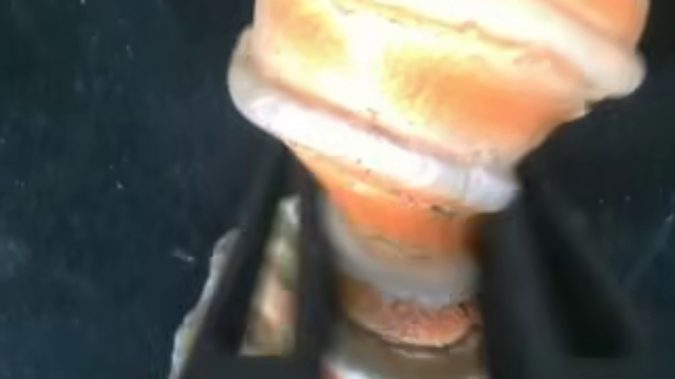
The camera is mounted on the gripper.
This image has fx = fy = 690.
> Now determine: the spot at pixel <79, 148> or the spot at pixel <591, 321>, which is farther from the camera?
The spot at pixel <79, 148>, by depth.
> Now determine: the spot at pixel <444, 26> or the spot at pixel <17, 112>, which is farther from the camera?
The spot at pixel <17, 112>, by depth.
> Now determine: the spot at pixel <15, 125> or the spot at pixel <433, 30>, which is farther from the camera?
The spot at pixel <15, 125>, by depth.
